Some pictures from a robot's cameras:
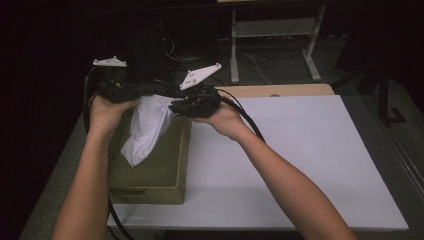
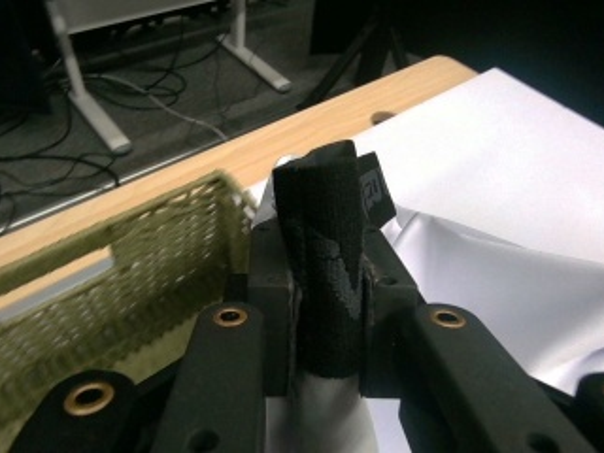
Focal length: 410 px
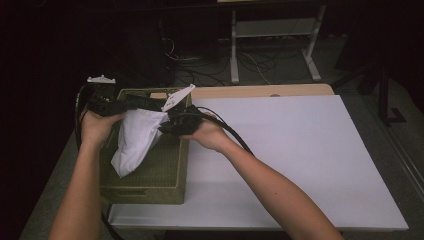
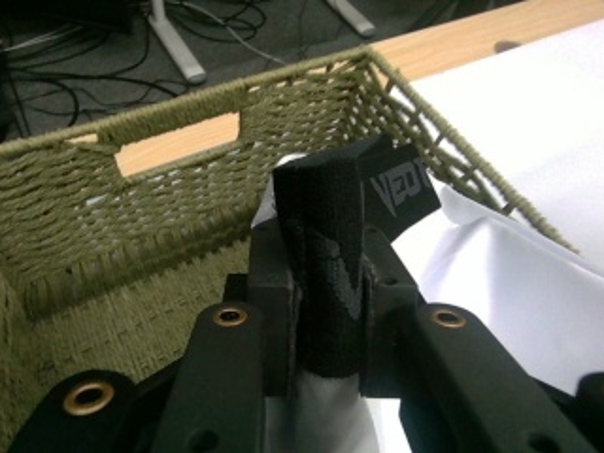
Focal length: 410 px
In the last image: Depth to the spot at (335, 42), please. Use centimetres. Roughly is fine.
about 161cm
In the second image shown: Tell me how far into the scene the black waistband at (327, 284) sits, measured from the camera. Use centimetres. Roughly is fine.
about 8cm
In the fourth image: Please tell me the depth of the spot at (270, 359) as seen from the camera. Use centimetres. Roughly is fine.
about 8cm
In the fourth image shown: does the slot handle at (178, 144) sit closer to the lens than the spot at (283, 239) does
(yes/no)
no
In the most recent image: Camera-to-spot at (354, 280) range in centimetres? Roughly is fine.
about 8cm
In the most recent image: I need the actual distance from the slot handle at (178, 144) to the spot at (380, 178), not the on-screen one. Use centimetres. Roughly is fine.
about 26cm
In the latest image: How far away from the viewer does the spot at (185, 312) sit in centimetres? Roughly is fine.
about 28cm
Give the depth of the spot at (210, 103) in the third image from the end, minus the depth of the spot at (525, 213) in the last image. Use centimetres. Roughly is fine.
143cm
